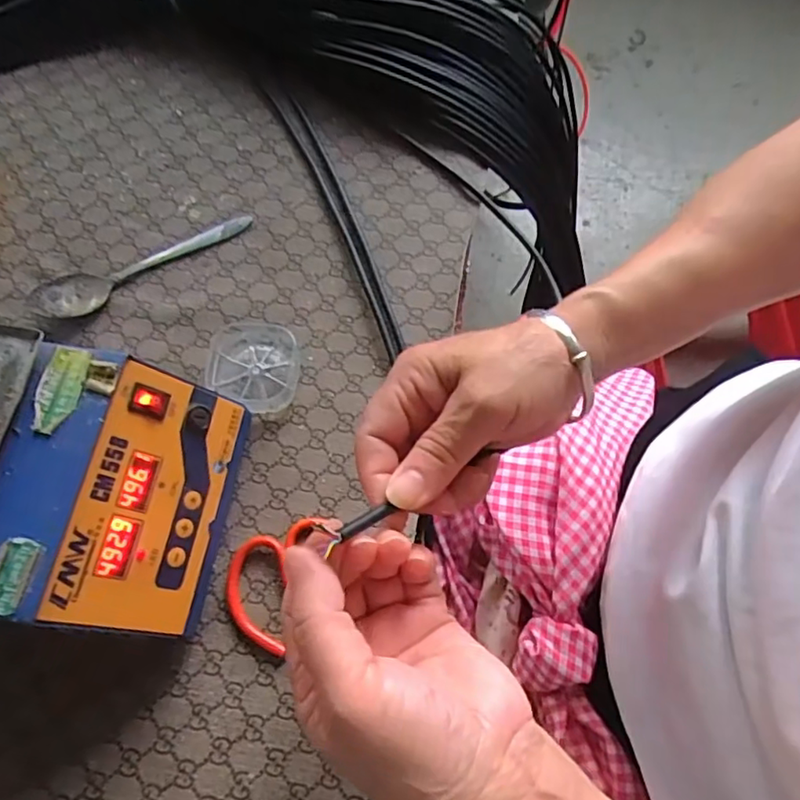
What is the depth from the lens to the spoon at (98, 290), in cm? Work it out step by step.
Edges: (29, 303), (250, 226)
Actual span across the line of sight ≈ 16.9 cm
Span in pixels = √((250 − 29)² + (303 − 226)²) = 234 px
Focal length ≈ 590 px
Depth = focal length × actual span / span in pixels = 590 × 16.9 / 234 = 42.6 cm
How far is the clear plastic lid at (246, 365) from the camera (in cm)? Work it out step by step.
Edges: (260, 321), (260, 418)
Actual span across the line of sight ≈ 6.6 cm
Span in pixels = 418 − 321 = 97 px
Depth = focal length × actual span / span in pixels = 590 × 6.6 / 97 = 40.1 cm
